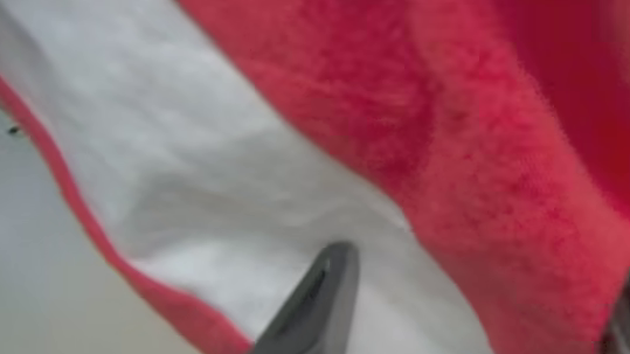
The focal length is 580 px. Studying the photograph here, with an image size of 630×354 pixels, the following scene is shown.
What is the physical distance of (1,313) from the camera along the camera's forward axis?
37.96 inches

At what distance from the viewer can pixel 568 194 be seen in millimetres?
76

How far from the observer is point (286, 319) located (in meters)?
0.087

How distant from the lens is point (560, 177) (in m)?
0.076

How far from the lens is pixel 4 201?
1.221 m

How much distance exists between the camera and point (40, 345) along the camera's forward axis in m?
0.879

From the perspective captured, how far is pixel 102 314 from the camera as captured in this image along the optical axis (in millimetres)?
887
